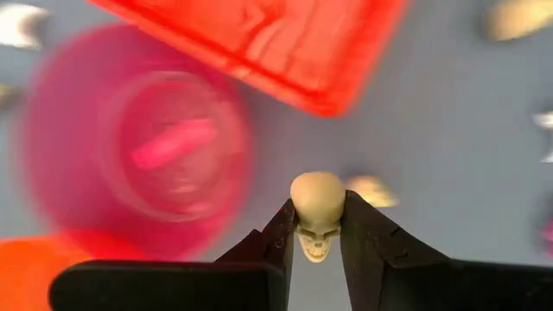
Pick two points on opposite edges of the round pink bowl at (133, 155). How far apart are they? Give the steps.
True size ~ 16.1 cm
Edge pixels: (29, 96), (238, 207)
Size in pixels = sqrt((238 - 29)**2 + (207 - 96)**2) = 237 px
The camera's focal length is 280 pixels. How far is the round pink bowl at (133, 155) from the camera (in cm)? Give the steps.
Depth = focal length * true size / size in pixels = 280 * 16.1 / 237 = 19.0 cm
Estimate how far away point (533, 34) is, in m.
0.146
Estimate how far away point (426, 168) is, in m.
0.158
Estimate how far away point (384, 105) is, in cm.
15.8
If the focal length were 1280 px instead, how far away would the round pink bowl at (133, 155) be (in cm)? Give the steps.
Depth = focal length * true size / size in pixels = 1280 * 16.1 / 237 = 87.0 cm
